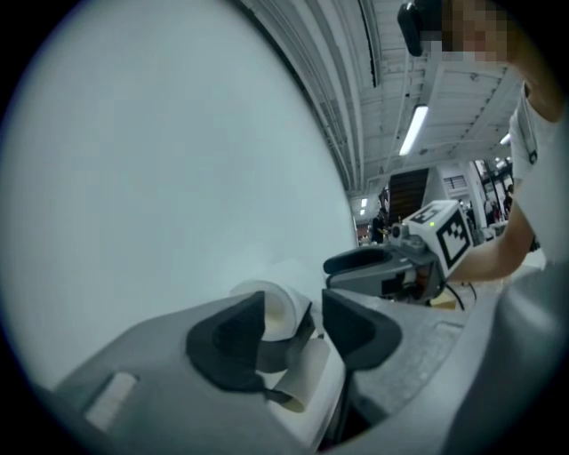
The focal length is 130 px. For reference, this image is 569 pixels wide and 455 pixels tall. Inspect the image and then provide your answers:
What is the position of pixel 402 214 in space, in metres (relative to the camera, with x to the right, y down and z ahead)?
(3.737, -0.372, 3.536)

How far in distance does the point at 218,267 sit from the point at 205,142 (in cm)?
15.8

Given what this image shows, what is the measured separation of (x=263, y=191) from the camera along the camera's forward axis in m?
0.243

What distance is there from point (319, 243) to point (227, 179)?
42.1cm

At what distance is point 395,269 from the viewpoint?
116 mm

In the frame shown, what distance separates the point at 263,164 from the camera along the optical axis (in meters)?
0.256

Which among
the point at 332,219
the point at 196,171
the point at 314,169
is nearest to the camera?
the point at 196,171

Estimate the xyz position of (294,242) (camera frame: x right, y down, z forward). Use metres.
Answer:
(0.020, 0.039, 0.321)

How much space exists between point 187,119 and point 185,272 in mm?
178

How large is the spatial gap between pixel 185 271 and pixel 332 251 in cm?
69.2

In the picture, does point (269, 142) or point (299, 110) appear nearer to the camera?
point (269, 142)

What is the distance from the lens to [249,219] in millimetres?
198

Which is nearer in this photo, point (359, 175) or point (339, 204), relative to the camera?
point (339, 204)

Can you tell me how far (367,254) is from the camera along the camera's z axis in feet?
0.618

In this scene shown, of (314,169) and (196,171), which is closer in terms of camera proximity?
(196,171)

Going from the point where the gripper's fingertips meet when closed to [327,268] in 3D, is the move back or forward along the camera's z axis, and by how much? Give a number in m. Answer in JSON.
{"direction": "forward", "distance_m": 0.084}

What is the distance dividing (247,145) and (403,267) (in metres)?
0.293

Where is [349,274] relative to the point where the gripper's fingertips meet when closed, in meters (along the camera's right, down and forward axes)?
(0.063, 0.000, 0.027)

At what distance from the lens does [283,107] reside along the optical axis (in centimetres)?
43.9

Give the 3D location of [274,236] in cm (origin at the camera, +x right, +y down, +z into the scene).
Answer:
(-2.3, 2.0, 24.9)

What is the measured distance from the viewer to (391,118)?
1.375m

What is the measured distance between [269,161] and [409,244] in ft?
0.973

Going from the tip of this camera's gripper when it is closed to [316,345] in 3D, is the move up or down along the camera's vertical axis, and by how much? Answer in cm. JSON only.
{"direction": "down", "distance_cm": 10.3}

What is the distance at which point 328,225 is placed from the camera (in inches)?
28.16

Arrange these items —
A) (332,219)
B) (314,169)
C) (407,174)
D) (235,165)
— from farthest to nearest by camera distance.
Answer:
1. (407,174)
2. (332,219)
3. (314,169)
4. (235,165)

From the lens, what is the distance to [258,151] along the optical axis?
0.810 ft

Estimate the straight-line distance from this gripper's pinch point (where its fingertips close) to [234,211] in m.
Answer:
0.125
